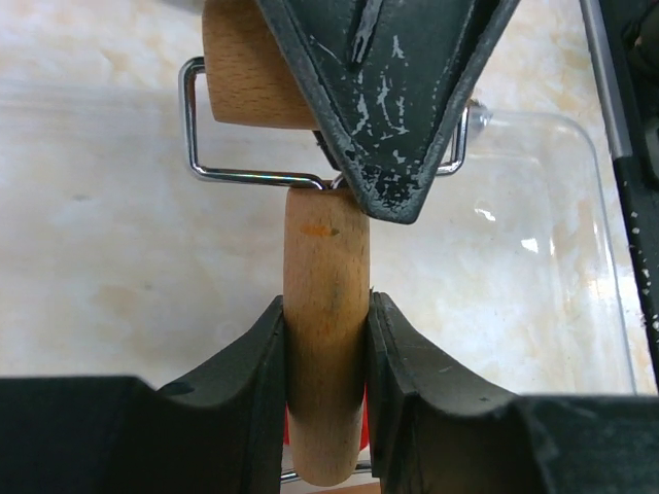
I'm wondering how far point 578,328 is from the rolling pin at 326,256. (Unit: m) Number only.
0.187
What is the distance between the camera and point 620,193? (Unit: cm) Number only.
26.8
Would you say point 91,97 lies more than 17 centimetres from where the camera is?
yes
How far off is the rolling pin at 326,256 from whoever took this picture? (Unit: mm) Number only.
110
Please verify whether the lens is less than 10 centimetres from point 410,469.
yes
